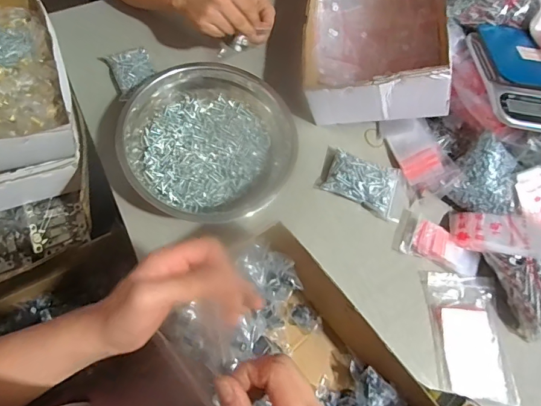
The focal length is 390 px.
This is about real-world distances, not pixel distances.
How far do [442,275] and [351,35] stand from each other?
416 millimetres

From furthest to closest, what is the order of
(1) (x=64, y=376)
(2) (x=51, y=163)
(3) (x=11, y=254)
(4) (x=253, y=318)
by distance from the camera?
(3) (x=11, y=254) > (2) (x=51, y=163) > (4) (x=253, y=318) > (1) (x=64, y=376)

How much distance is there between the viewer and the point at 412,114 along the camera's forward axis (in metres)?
0.598

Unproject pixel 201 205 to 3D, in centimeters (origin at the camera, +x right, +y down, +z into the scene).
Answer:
(-10.4, 0.2, 56.1)

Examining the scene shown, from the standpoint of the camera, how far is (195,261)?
1.100 ft

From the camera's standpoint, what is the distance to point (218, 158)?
0.583 meters

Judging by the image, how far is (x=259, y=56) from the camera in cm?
65.8

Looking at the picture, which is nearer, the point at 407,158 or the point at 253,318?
the point at 253,318

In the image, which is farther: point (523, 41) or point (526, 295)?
point (523, 41)

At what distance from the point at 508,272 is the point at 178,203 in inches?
17.85

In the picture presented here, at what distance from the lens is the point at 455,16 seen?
658 millimetres

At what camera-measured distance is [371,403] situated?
0.496 m

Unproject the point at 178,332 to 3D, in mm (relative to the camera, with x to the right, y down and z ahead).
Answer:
(-106, 144, 443)

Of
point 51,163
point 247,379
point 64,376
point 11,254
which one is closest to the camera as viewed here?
point 247,379

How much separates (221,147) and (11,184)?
1.055 ft

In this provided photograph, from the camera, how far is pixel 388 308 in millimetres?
587

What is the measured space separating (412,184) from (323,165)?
0.135 m

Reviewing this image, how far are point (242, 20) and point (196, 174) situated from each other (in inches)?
9.30

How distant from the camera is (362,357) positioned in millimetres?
525

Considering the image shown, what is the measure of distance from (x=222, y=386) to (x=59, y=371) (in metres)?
0.148

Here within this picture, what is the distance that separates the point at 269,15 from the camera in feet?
2.045

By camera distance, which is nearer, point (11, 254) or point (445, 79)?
point (445, 79)

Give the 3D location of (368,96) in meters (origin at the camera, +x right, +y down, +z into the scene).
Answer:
(0.136, -0.155, 0.569)
